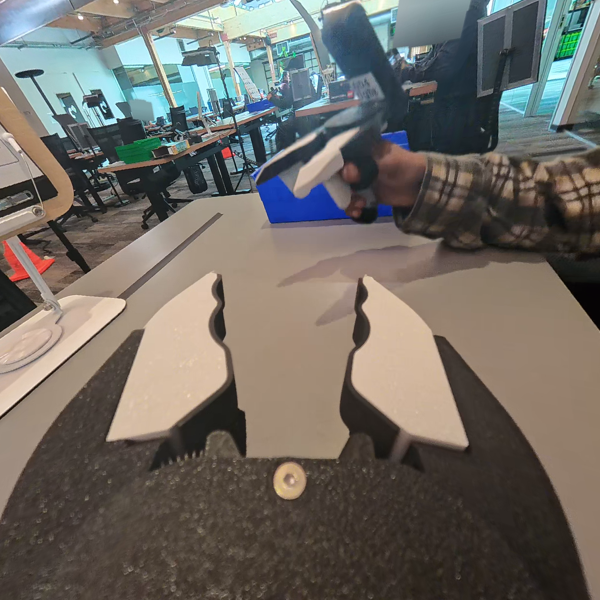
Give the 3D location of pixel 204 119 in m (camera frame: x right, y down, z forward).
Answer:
(-1.014, -1.904, 2.759)

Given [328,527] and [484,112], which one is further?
[484,112]

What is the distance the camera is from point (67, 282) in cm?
227.9

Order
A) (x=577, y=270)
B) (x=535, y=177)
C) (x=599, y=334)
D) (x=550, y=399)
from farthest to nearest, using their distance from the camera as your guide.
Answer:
1. (x=577, y=270)
2. (x=535, y=177)
3. (x=599, y=334)
4. (x=550, y=399)

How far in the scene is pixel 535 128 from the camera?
3384 mm

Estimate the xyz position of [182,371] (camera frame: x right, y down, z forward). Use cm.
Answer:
(-3.3, 2.0, 7.4)

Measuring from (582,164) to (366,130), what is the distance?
24.9 centimetres

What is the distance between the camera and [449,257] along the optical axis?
0.37m

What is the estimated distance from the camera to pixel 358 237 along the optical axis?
45.6cm

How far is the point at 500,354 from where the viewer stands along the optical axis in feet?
0.80

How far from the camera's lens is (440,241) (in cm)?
40.2

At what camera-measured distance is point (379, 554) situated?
0.139 feet

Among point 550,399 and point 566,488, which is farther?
point 550,399

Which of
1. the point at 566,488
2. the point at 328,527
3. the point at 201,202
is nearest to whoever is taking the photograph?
the point at 328,527

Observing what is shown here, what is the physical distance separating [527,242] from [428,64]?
5.391 feet

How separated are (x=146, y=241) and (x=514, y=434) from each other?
704mm

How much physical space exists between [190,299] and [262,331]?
0.22 m

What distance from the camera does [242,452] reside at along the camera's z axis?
21.4 cm

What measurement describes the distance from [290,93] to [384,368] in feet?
14.42

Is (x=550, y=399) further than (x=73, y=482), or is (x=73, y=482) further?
(x=550, y=399)

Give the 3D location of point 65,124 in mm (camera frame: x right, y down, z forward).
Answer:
(-3377, -2527, 3715)

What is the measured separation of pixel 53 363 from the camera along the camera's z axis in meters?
0.33

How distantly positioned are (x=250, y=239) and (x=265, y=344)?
0.940 ft
